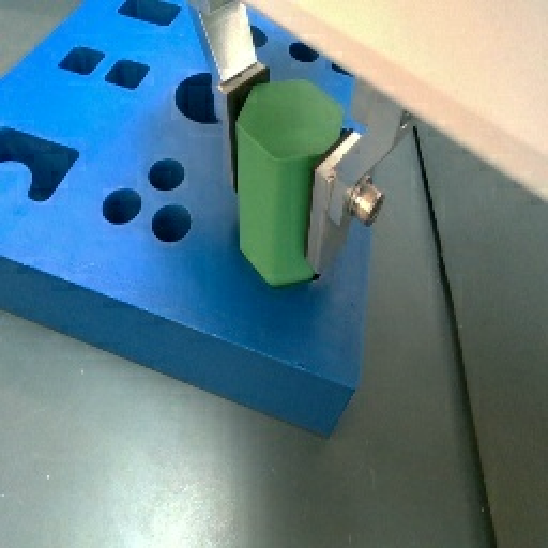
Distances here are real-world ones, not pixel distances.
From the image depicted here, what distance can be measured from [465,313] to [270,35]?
0.20 meters

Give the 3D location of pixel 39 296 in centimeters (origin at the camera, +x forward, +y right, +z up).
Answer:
(16.2, -11.2, -0.8)

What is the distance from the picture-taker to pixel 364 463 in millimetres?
166

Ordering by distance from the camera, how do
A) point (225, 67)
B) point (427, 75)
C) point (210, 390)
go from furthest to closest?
1. point (210, 390)
2. point (225, 67)
3. point (427, 75)

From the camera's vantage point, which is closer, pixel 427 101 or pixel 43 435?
pixel 427 101

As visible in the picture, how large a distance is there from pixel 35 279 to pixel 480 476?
228 millimetres

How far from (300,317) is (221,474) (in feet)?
0.23

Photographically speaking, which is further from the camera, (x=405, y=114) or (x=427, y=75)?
(x=405, y=114)

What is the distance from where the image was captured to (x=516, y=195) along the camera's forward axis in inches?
7.97

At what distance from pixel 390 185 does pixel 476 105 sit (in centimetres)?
20.8

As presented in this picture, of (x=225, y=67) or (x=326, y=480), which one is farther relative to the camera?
(x=326, y=480)

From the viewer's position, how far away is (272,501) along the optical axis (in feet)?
0.51

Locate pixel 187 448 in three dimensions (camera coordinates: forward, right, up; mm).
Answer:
(163, -40, -64)

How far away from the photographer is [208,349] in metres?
0.14

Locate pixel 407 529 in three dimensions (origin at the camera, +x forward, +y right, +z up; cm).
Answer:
(15.5, 6.5, -9.0)

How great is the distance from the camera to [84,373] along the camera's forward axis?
0.17m

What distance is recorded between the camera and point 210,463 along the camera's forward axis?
0.16 m

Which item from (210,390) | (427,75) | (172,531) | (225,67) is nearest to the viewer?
(427,75)

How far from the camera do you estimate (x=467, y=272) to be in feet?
0.68

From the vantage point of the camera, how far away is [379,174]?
0.871ft

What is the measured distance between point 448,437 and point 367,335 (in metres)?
0.06

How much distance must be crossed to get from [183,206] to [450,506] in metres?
0.17

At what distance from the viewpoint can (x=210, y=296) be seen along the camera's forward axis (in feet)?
0.47
